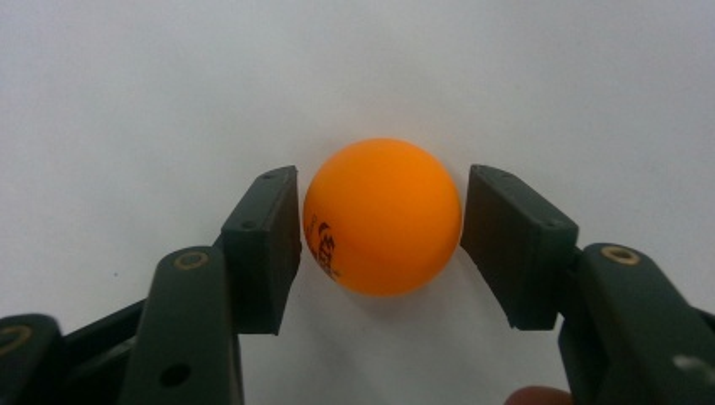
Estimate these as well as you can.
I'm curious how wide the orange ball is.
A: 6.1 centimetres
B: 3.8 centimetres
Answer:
B: 3.8 centimetres
